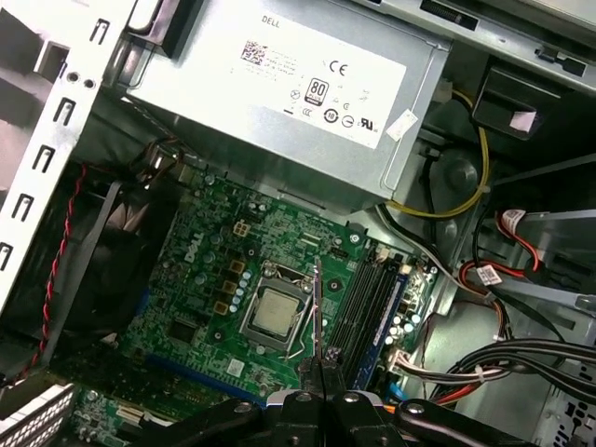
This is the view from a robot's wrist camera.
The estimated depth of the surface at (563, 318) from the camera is 0.271 m.
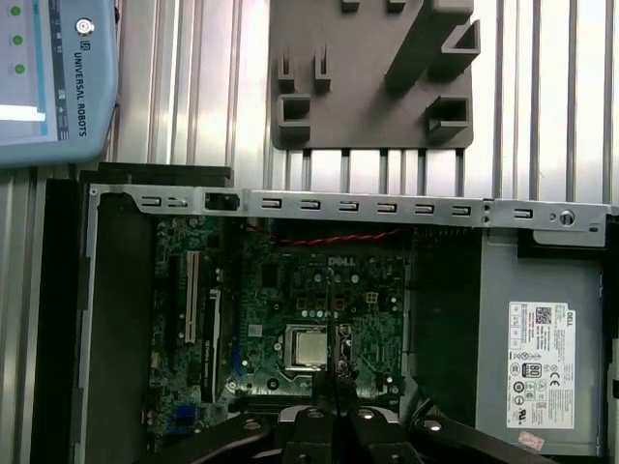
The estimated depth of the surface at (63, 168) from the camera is 0.377 m.
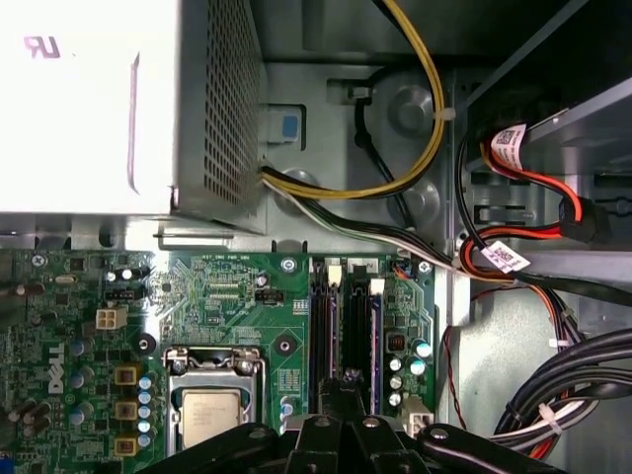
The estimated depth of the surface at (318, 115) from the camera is 0.223 m.
